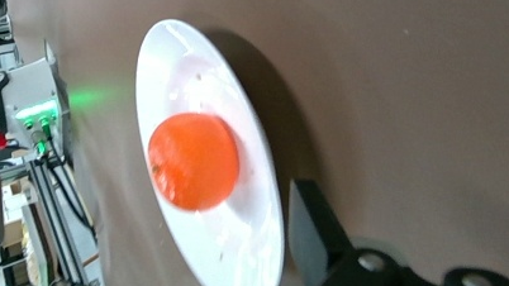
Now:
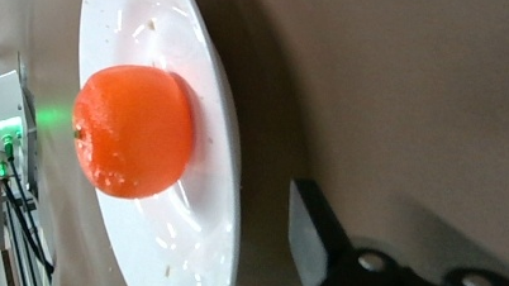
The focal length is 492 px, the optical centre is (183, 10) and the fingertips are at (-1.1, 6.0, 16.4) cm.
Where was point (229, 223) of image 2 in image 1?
[274, 227]
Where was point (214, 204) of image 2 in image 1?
[259, 213]
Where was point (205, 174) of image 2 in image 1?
[249, 192]
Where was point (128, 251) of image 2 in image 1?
[188, 242]
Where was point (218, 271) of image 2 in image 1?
[266, 259]
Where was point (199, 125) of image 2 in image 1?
[242, 158]
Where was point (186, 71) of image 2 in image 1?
[230, 118]
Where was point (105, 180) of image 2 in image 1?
[179, 201]
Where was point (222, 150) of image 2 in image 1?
[263, 179]
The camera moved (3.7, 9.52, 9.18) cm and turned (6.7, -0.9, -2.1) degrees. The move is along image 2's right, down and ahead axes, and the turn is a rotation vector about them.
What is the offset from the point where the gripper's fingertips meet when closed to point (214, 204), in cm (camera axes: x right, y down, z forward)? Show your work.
In image 1: (259, 213)
Lens distortion: small
Without the rotation = (259, 213) rotated by (-6.7, 0.9, 2.1) degrees = (263, 288)
Parallax in y = 288 - 204 = 84 px
Pixels from centre = 288 - 10 = 278 px
Depth = (focal length * move down - pixels from centre * move ahead) / parallax = (492 * 9.52 - 278 * 9.18) / 84 = (4683.84 - 2552.04) / 84 = 2131.8 / 84 = 25.4 cm
Right of the camera = (x - centre x) * depth / focal length = (214 - 183) * 25.4 / 492 = 1.6 cm
Down from the camera = (y - centre y) * depth / focal length = (204 - 10) * 25.4 / 492 = 10.0 cm
From the fingertips = (right, down, depth) - fingertips = (1.6, 10.0, 25.4) - (-1.1, 6.0, 16.4) = (2.7, 4.0, 9.0) cm
Would closing now pinch that exact spot? no
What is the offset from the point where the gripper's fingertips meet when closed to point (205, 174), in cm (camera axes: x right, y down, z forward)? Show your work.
In image 1: (249, 192)
Lens distortion: small
Without the rotation = (249, 192) rotated by (-6.7, 0.9, 2.1) degrees = (252, 264)
Parallax in y = 264 - 174 = 90 px
Pixels from centre = 264 - 10 = 254 px
Depth = (focal length * move down - pixels from centre * move ahead) / parallax = (492 * 9.52 - 254 * 9.18) / 90 = (4683.84 - 2331.72) / 90 = 2352.12 / 90 = 26.1 cm
Right of the camera = (x - centre x) * depth / focal length = (205 - 183) * 26.1 / 492 = 1.2 cm
Down from the camera = (y - centre y) * depth / focal length = (174 - 10) * 26.1 / 492 = 8.7 cm
From the fingertips = (right, down, depth) - fingertips = (1.2, 8.7, 26.1) - (-1.1, 6.0, 16.4) = (2.3, 2.7, 9.7) cm
Would closing now pinch that exact spot? no
